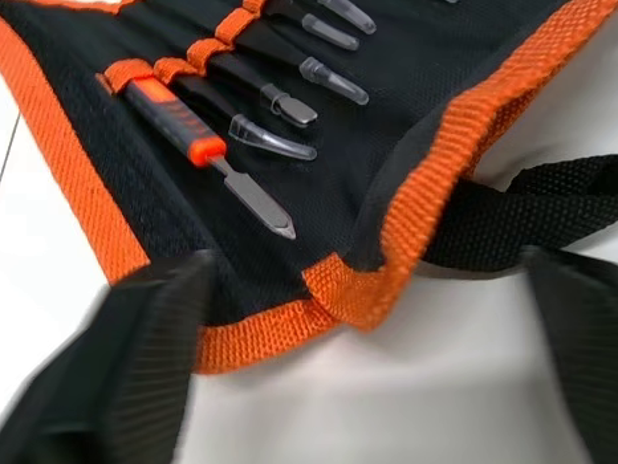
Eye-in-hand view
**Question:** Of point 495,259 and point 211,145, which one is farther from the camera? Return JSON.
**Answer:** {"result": "point 211,145"}

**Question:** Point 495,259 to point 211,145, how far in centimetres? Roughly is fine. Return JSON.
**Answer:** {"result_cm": 8}

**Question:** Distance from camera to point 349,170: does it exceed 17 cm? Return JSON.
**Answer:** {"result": false}

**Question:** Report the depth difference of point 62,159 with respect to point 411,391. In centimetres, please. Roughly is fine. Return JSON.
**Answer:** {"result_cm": 3}

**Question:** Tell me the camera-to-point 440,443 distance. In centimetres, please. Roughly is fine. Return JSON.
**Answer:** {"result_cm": 10}

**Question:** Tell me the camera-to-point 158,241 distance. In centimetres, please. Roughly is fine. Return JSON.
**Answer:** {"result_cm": 12}

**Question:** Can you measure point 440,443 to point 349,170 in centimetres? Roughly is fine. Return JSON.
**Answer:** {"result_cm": 6}

